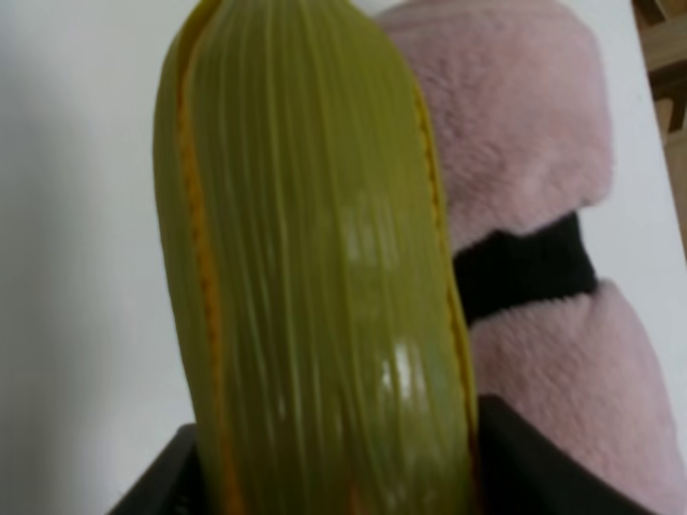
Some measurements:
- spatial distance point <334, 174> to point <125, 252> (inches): 4.1
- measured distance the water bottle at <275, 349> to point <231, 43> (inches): Not visible
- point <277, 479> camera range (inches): 3.3
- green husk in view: Yes
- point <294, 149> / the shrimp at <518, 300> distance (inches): No shrimp in view
